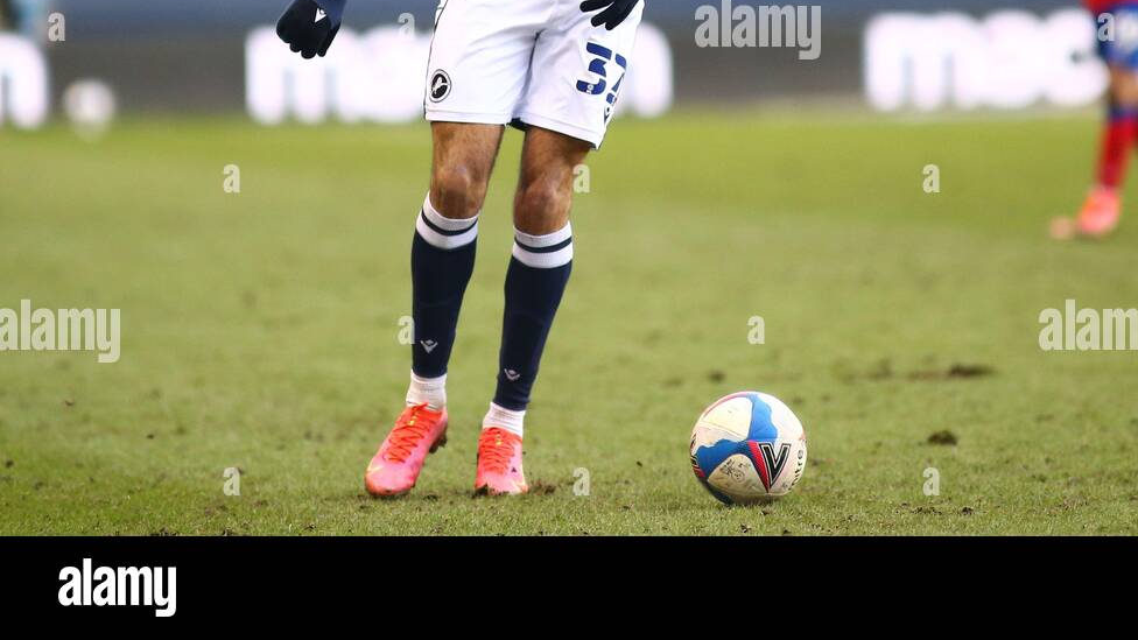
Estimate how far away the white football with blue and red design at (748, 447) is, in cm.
954.7
